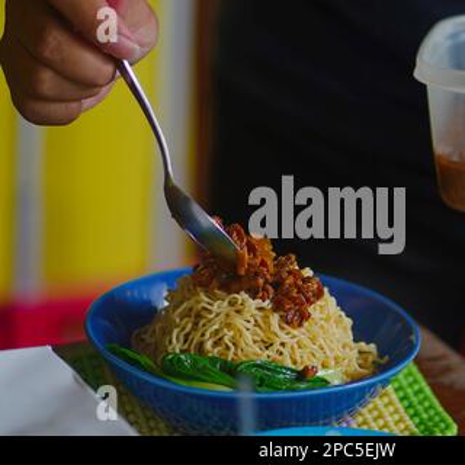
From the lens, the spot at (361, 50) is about 123.9 cm away.
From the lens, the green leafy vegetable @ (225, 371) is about 92.7 cm away.
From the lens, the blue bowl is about 88.3 cm away.
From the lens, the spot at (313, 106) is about 126.7 cm away.
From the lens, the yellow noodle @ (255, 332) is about 95.2 cm away.
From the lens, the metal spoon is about 97.6 cm away.
